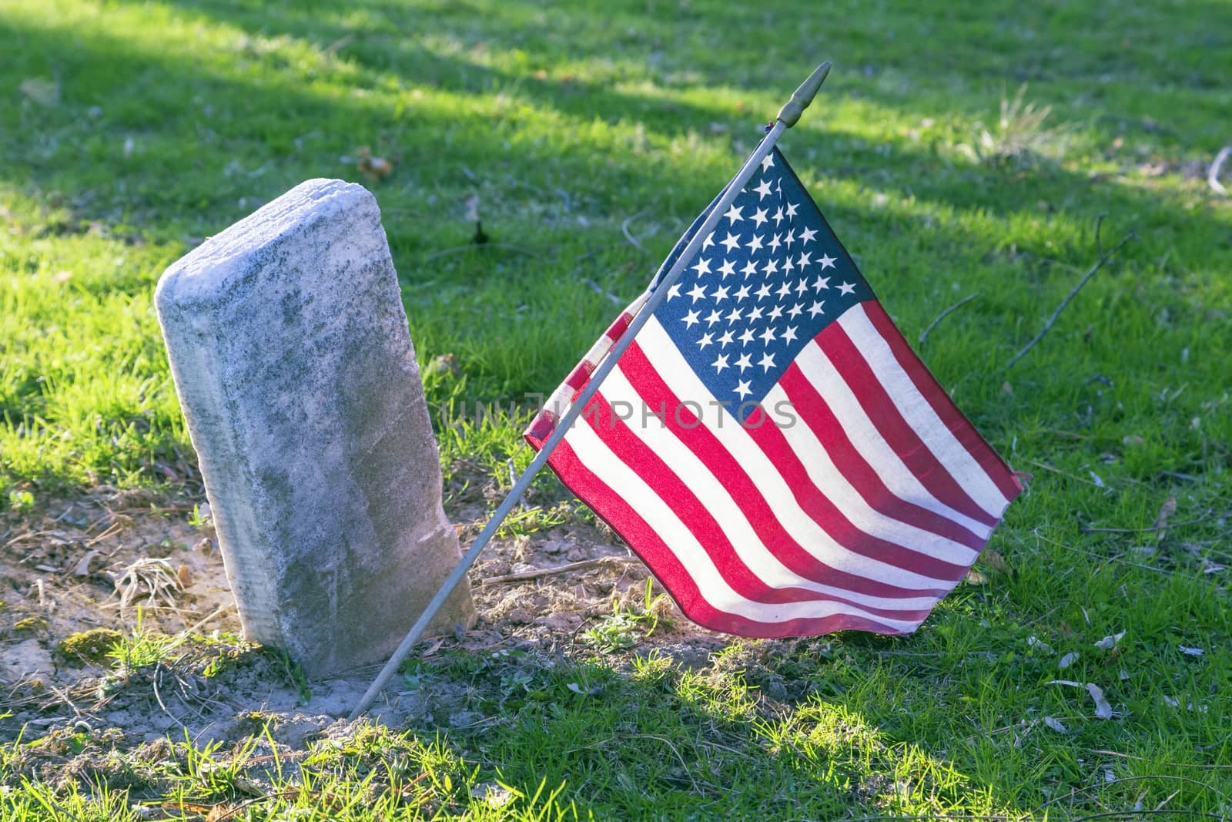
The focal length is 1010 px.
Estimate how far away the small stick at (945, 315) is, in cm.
498.2
